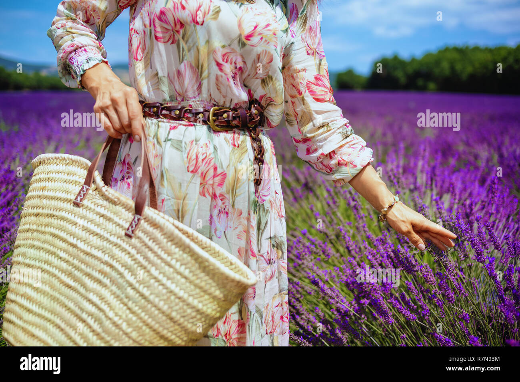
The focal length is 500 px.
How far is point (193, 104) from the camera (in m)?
1.146
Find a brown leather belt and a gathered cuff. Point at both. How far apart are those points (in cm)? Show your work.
Brown leather belt: pixel (219, 123), depth ≈ 115.8 cm
Gathered cuff: pixel (83, 62), depth ≈ 109.3 cm
Difference across the image ≈ 31.8 cm
Depth difference = 115.8 - 109.3 = 6.5 cm
Distance = sqrt(difference across the image^2 + depth difference^2) = sqrt(31.8^2 + 6.5^2) = 32.5 cm
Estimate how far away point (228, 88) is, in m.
1.145
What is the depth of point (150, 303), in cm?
98.5
